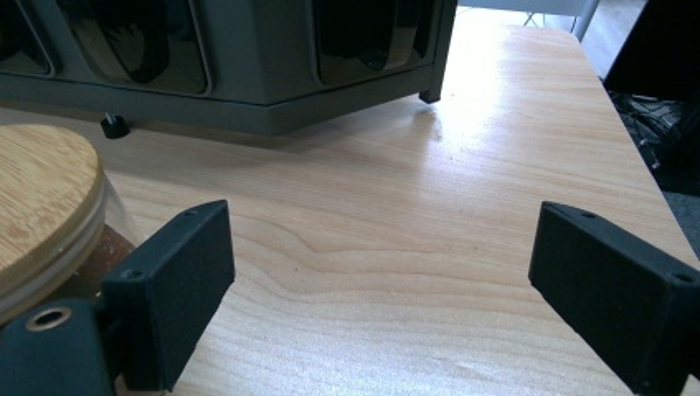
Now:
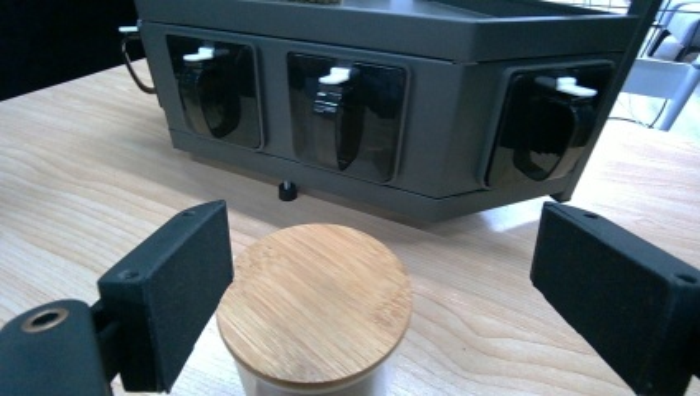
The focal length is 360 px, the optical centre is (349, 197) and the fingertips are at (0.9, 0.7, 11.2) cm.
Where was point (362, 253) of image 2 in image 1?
[47, 152]
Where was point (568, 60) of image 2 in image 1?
out of view
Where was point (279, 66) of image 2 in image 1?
out of view
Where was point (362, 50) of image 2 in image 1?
out of view
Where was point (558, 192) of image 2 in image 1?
[425, 90]
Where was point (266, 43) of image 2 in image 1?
out of view
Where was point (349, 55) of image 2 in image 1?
out of view
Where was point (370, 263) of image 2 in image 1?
[50, 162]
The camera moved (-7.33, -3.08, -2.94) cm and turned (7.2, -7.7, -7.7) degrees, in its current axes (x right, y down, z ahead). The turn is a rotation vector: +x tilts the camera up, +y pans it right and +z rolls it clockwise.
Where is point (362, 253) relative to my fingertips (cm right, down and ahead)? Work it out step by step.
Match in image 1: (47, 152)
Lens distortion: small
With the camera's turn undone = (47, 152) rotated by (-7.2, 7.7, 7.7) degrees = (129, 167)
Parallax in x = 129 - 362 = -233 px
Pixels from centre = 129 - 349 = -220 px
Depth = (focal length * move right - pixels from centre * move ahead) / parallax = (360 * (-7.33) - (-220) * (-2.94)) / (-233) = (-2638.8 - 646.8) / (-233) = -3285.6 / (-233) = 14.1 cm
Right of the camera = (x - centre x) * depth / focal length = (362 - 349) * 14.1 / 360 = 0.5 cm
Down from the camera = (y - centre y) * depth / focal length = (253 - 197) * 14.1 / 360 = 2.2 cm
Offset = (right, down, depth) - fingertips = (0.5, 2.2, 14.1) - (0.9, 0.7, 11.2) = (-0.4, 1.5, 2.9) cm
Would the fingertips close on that exact spot? no
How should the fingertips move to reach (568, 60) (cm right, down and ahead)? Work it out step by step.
Match in image 1: out of view, so can't triangulate
Estimated depth: about 21.7 cm
Right of the camera: about 13.4 cm
Down from the camera: about -8.4 cm
Offset = (right, down, depth) - fingertips = (13.4, -8.4, 21.7) - (0.9, 0.7, 11.2) = (12.5, -9.1, 10.5) cm
Would the fingertips close on that exact spot? no
